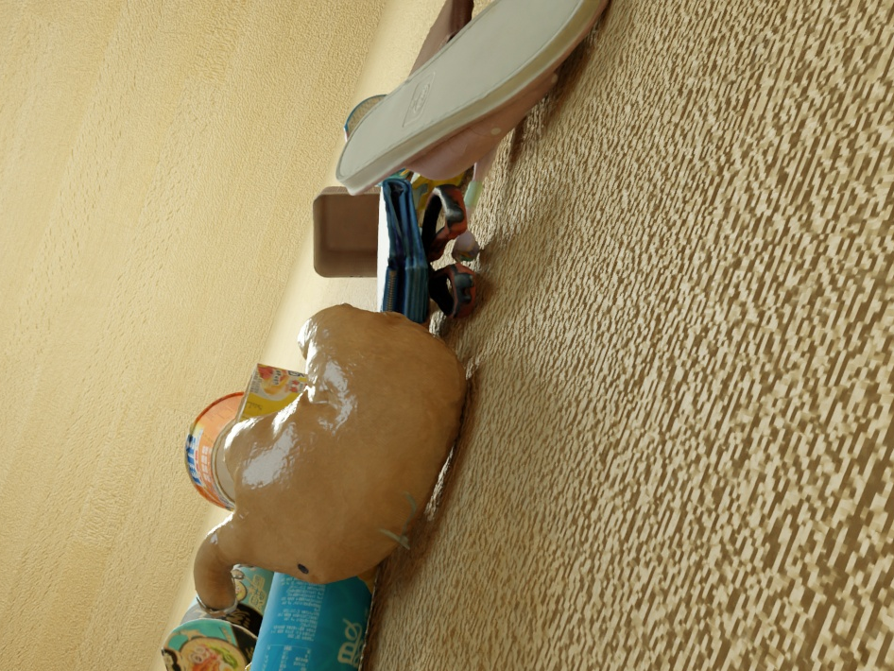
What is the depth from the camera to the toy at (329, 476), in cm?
53.5
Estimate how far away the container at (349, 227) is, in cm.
95.1
